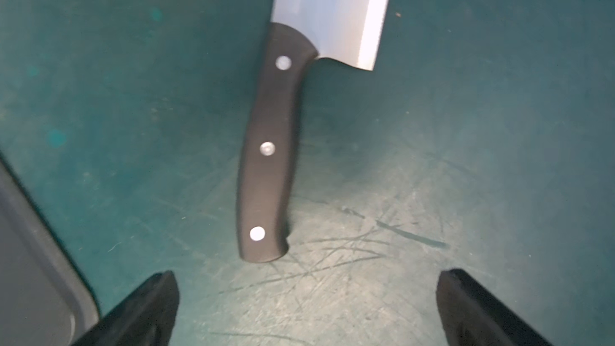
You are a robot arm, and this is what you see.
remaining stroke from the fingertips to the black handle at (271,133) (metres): 0.09
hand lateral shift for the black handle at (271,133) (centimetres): left: 2
